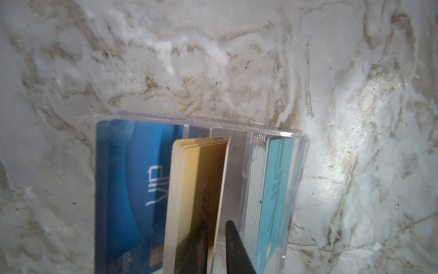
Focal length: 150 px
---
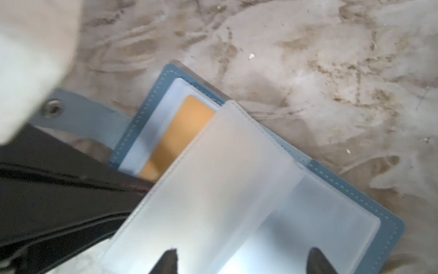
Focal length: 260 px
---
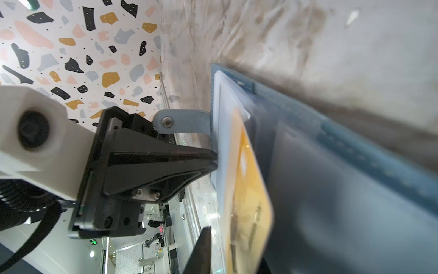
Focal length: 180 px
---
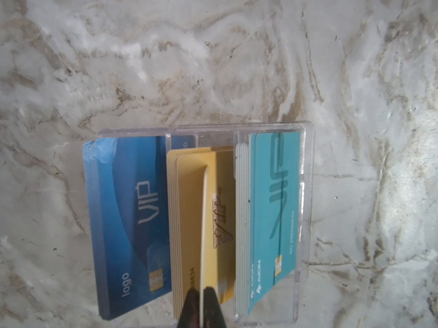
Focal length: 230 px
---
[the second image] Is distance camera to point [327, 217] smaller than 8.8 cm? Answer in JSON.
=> {"value": false}
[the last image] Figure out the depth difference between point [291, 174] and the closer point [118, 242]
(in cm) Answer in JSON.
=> {"value_cm": 3.3}
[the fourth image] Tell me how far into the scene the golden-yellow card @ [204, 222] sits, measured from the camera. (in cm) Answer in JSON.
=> {"value_cm": 11.5}
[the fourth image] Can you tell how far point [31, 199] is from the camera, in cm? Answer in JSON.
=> {"value_cm": 18.5}
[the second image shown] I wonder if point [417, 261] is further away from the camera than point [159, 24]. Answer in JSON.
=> {"value": false}
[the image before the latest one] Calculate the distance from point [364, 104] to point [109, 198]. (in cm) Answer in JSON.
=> {"value_cm": 15.9}
